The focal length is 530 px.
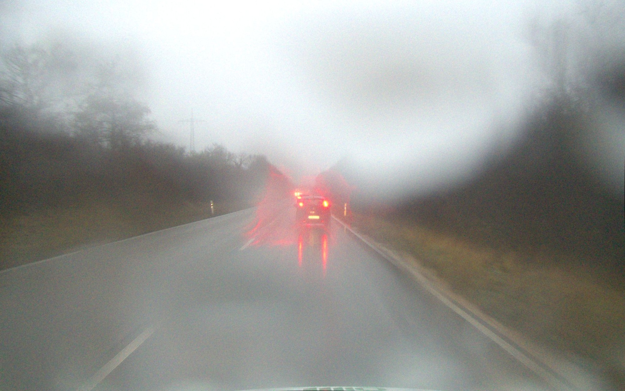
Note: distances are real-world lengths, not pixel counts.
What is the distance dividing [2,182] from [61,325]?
13.6 m

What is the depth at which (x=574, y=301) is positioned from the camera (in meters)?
8.01

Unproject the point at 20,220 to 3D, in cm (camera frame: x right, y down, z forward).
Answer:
(-984, 89, 1740)

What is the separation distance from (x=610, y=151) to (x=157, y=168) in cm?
2990

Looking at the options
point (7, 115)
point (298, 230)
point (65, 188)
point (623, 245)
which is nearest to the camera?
point (623, 245)

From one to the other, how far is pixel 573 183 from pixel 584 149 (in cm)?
474

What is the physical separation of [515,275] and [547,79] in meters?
10.7

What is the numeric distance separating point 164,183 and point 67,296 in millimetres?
30120

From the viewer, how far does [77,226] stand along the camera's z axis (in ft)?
67.4

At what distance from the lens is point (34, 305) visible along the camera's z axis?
7.13m

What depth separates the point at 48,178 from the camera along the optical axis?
67.7 feet

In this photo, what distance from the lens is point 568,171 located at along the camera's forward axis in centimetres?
1526

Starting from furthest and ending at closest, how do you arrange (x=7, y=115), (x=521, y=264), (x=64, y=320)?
(x=7, y=115)
(x=521, y=264)
(x=64, y=320)

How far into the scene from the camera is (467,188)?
2465 cm

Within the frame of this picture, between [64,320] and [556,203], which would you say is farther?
[556,203]

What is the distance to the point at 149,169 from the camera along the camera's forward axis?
118ft

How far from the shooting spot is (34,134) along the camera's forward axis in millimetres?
19099

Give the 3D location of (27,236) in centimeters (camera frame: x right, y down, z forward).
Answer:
(-918, 134, 1660)

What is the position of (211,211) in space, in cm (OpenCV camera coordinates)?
(-735, 124, 3621)

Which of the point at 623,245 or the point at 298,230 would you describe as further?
the point at 298,230

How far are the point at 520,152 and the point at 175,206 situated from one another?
26.7 meters

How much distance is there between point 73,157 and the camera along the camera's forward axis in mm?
24335

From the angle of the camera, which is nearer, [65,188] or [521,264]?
[521,264]
